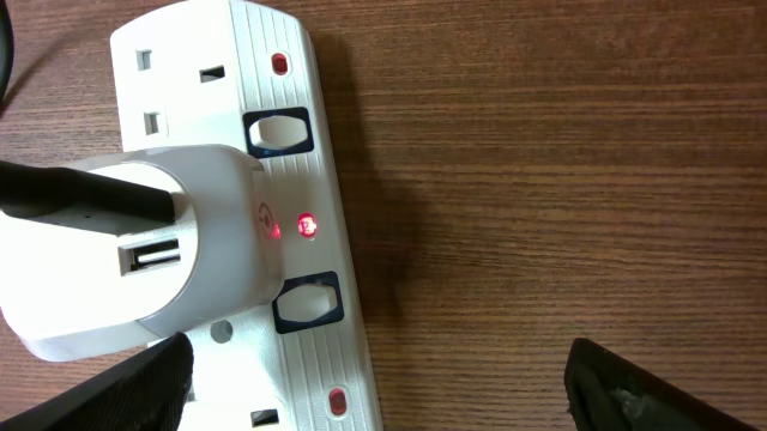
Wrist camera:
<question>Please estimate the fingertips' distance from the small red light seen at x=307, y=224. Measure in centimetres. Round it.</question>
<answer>5</answer>
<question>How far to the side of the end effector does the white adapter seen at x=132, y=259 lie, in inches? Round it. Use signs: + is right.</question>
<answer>-2</answer>
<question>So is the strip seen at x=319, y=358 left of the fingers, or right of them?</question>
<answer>left</answer>
